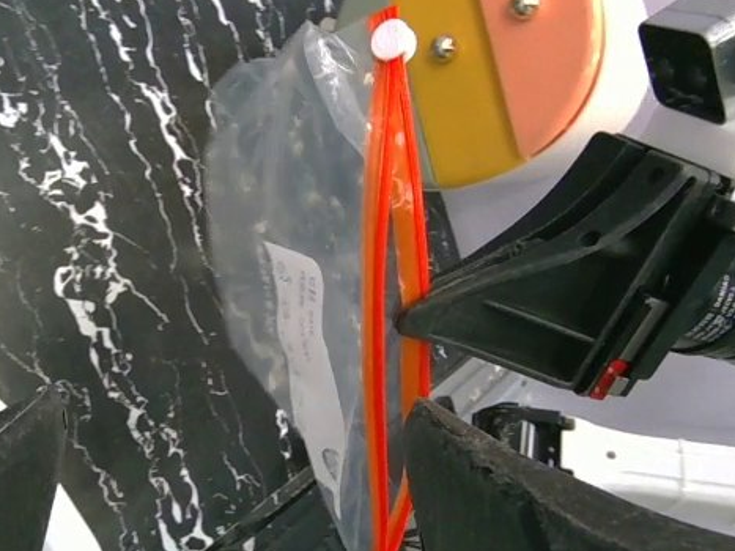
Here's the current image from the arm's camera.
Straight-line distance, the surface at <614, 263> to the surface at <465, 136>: 0.331 metres.
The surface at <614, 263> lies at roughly 0.292 metres from the camera.
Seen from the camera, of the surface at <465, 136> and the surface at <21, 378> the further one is the surface at <465, 136>.
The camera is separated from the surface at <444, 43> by 0.592 metres.
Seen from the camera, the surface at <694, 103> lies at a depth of 0.297 metres.
